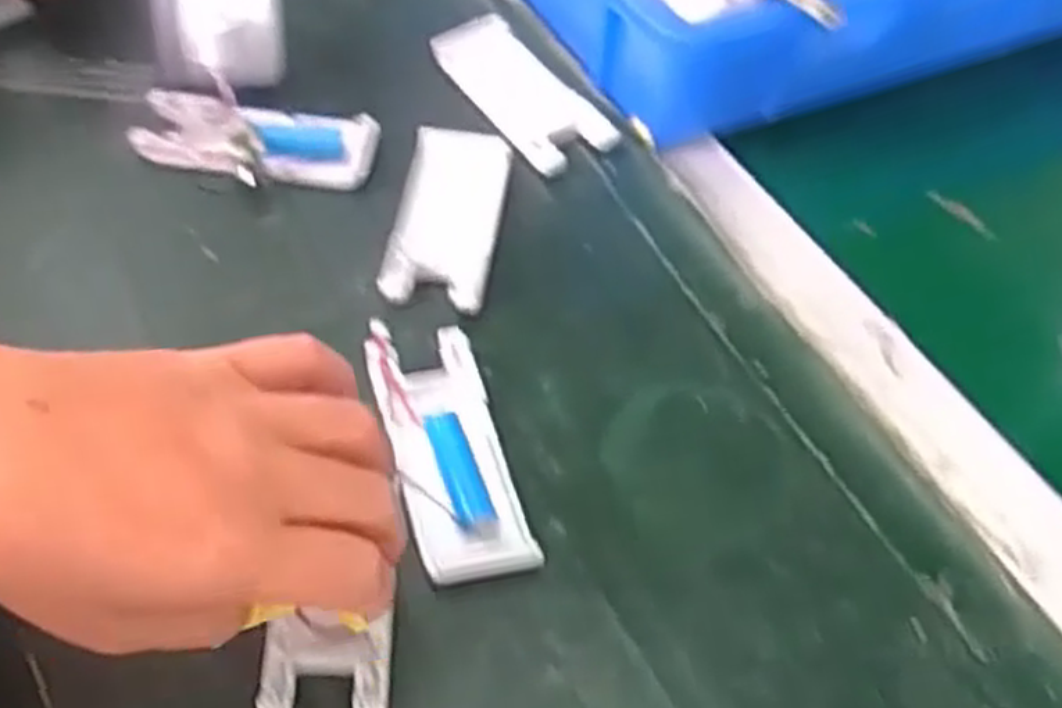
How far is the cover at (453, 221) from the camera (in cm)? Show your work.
Endpoints: (445, 128), (405, 304)
Actual size: about 7.9 cm
Size in the image = sqrt((445 - 405)^2 + (304 - 128)^2) = 180 px
Focal length: about 1070 px
Distance = focal length * actual size / size in the image = 1070 * 7.9 / 180 = 47.0 cm
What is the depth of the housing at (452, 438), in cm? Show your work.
Endpoints: (379, 320), (469, 583)
Actual size: about 10.3 cm
Size in the image = sqrt((469 - 379)^2 + (583 - 320)^2) = 278 px
Distance = focal length * actual size / size in the image = 1070 * 10.3 / 278 = 39.6 cm
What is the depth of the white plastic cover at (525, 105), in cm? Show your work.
Endpoints: (472, 18), (597, 152)
Actual size: about 8.9 cm
Size in the image = sqrt((597 - 472)^2 + (152 - 18)^2) = 183 px
Distance = focal length * actual size / size in the image = 1070 * 8.9 / 183 = 52.0 cm
